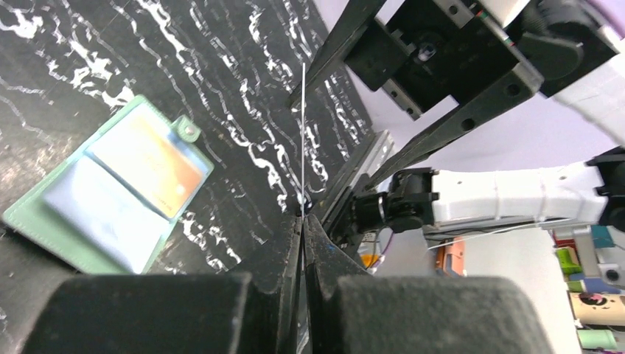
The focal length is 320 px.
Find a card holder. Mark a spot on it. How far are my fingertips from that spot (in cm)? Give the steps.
Where the fingertips would meet: pixel (301, 218), depth ≈ 14.9 cm
Card holder: pixel (44, 215), depth ≈ 21.7 cm
Ahead = object depth - fingertip depth = 21.7 - 14.9 = 6.8 cm
Right of the fingertips ≈ -17.8 cm
Down from the fingertips ≈ 0.7 cm
Distance = sqrt(ahead^2 + right^2 + down^2) = sqrt(6.8^2 + (-17.8)^2 + 0.7^2) = 19.1 cm
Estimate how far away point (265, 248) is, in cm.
9.7
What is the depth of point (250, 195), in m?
0.394
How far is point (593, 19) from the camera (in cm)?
25.6
